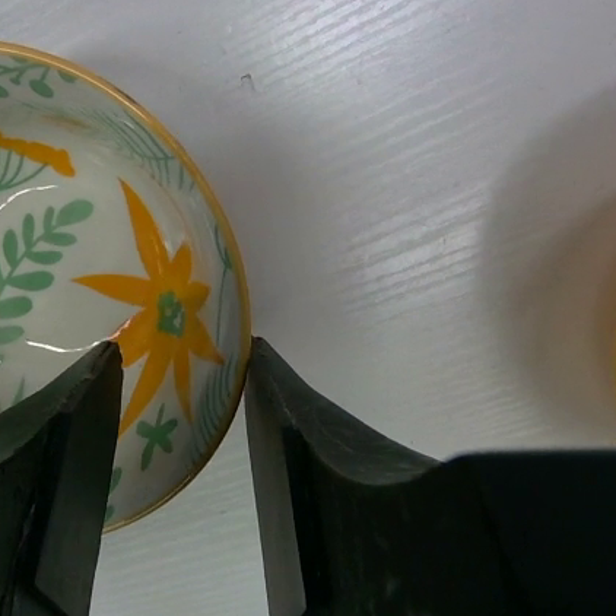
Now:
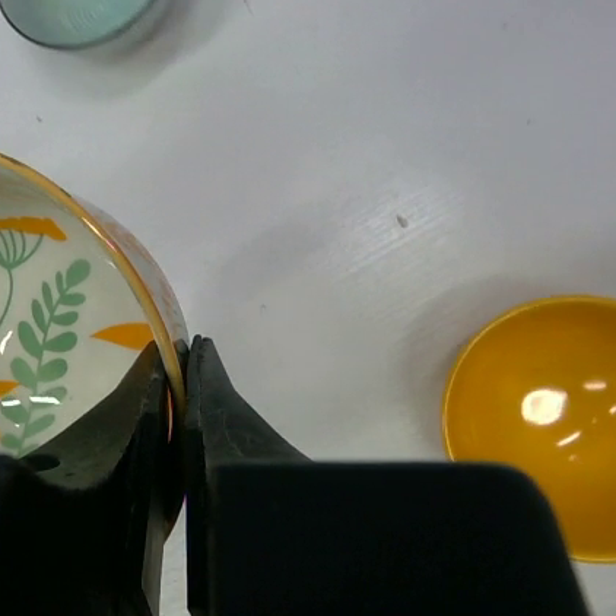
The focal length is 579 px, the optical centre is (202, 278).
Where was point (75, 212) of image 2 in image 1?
moved
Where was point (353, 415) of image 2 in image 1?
[399, 301]
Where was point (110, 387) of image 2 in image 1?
moved
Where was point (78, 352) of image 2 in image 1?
moved
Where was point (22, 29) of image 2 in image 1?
out of view
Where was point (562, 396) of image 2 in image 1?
out of view
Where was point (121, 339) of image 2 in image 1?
moved
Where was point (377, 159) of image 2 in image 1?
out of view
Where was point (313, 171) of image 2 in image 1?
out of view
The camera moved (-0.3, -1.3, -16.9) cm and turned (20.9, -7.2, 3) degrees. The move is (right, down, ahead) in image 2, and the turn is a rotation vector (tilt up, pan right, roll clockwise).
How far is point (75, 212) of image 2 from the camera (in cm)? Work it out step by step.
In image 1: it moved, so can't triangulate
Depth: about 12.7 cm
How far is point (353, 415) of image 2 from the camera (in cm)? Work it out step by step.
In image 1: (399, 301)
Lens distortion: small
With the camera's turn undone = (399, 301) rotated by (-20.9, 7.2, -3) degrees = (514, 519)
Parallax in x = 514 - 353 = 161 px
Pixels from centre = 514 - 202 = 312 px
Depth = (focal length * move right - pixels from centre * move ahead) / parallax = (579 * (-0.3) - 312 * (-16.9)) / 161 = (-173.7 - (-5272.8)) / 161 = 5099.1 / 161 = 31.7 cm
